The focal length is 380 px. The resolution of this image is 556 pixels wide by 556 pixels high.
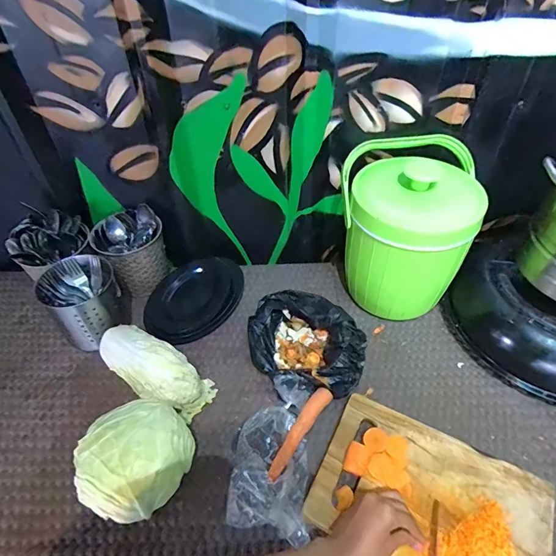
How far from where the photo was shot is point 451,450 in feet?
1.83

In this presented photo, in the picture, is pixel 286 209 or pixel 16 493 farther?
pixel 286 209

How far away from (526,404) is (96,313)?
0.74 metres

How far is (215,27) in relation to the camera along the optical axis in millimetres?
592

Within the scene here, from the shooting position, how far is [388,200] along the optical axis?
24.57 inches

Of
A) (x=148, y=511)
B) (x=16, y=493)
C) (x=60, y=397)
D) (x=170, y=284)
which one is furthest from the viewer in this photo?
(x=170, y=284)

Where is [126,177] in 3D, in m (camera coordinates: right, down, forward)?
(-0.298, -0.198, 0.742)

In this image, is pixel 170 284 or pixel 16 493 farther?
pixel 170 284

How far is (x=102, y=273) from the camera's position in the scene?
69.8 cm

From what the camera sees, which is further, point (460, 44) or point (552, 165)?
point (460, 44)

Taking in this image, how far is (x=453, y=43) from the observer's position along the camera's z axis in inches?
23.37

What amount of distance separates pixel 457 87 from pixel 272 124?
1.044 ft

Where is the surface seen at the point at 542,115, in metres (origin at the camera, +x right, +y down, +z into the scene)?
(0.479, -0.295, 0.682)

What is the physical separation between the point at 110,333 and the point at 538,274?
0.74 metres

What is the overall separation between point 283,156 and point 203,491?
57.9 cm

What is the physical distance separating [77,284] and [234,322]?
0.30m

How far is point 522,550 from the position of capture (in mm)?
475

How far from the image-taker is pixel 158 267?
77.2cm

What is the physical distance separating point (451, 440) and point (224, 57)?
0.70 metres

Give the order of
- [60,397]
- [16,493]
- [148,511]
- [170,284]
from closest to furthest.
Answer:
[148,511] < [16,493] < [60,397] < [170,284]

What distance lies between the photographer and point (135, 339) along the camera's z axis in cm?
63.7

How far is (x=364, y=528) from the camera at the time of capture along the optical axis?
437 mm

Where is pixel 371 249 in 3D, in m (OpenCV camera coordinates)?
(0.156, -0.047, 0.626)
